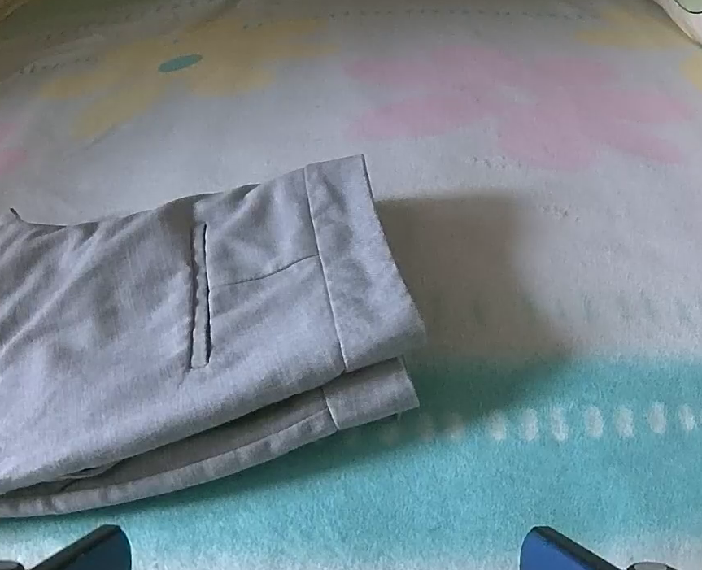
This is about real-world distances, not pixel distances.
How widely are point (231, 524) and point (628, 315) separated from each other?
30.6 cm

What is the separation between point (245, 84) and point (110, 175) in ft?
0.650

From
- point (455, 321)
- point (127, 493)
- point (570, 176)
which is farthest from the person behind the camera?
point (570, 176)

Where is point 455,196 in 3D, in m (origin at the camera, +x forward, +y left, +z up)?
(0.508, -0.087, 0.076)

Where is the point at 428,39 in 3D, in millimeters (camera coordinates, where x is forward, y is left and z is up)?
(738, -99, 320)

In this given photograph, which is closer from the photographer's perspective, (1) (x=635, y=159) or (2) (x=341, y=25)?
(1) (x=635, y=159)

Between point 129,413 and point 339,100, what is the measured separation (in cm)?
42.9

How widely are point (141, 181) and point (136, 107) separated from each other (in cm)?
16.9

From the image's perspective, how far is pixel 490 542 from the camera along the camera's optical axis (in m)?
0.302

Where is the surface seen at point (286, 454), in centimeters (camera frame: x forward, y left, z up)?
(34.5, 3.8, -9.8)

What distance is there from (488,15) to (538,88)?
8.87 inches

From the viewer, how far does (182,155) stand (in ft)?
1.954

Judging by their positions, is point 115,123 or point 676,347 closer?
point 676,347

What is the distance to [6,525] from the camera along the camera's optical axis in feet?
1.062

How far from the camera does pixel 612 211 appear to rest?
0.489 meters

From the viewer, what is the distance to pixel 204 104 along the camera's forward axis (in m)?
0.666

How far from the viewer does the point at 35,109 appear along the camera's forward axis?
0.741m

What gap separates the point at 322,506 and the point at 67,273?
0.834ft

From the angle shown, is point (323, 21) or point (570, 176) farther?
point (323, 21)

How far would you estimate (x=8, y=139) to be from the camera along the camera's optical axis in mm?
694

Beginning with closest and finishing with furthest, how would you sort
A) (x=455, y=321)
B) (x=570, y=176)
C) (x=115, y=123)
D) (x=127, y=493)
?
(x=127, y=493), (x=455, y=321), (x=570, y=176), (x=115, y=123)

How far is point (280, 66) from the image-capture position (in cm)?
71.3

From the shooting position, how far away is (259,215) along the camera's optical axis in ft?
1.429
